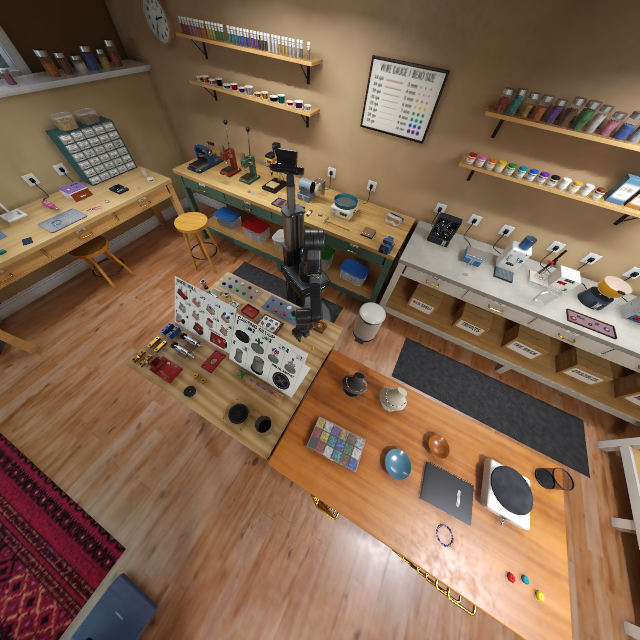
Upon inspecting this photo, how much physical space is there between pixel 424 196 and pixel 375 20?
3.767 feet

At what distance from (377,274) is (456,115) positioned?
141.1 centimetres

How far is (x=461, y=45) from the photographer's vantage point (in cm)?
136.6

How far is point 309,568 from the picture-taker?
1.461 metres

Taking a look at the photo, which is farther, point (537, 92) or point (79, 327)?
point (79, 327)

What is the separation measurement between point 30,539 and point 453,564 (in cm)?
244.3

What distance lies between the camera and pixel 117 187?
226.1cm

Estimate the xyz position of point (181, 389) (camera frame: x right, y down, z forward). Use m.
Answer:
(-0.715, 0.359, 1.183)

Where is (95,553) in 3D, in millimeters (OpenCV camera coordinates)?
(-1400, 1456, 1429)

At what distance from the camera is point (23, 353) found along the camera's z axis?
208.7cm

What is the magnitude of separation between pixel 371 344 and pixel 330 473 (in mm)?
1521

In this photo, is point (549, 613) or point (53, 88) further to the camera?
point (53, 88)

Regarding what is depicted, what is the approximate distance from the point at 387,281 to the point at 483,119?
1633 mm

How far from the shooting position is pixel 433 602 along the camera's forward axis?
4.650 ft

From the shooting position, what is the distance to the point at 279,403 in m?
1.171

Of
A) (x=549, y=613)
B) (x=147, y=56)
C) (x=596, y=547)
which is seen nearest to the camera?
(x=549, y=613)

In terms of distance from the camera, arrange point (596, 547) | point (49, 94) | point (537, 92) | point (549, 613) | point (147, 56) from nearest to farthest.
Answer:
point (549, 613) < point (537, 92) < point (596, 547) < point (49, 94) < point (147, 56)

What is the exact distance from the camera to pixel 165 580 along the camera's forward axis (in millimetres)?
1391

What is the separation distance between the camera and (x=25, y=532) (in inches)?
57.41

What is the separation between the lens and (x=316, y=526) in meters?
1.574

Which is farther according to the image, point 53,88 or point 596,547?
point 53,88

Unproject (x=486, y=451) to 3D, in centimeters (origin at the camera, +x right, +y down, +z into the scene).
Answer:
(80.2, 63.3, 110.4)

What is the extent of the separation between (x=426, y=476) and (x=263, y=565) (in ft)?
4.180
